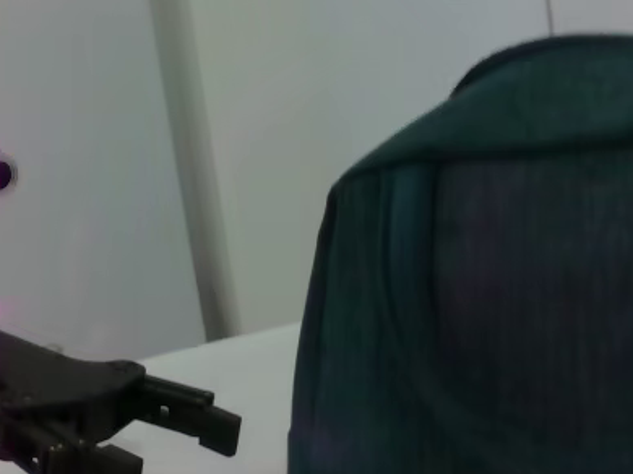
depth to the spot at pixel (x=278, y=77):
1.09 metres
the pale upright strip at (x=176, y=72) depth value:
1.33 metres
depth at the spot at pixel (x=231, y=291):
1.34 metres
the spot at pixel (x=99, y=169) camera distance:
1.43 metres
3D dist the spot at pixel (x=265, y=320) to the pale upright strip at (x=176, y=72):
0.36 metres
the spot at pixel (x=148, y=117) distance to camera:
1.40 metres
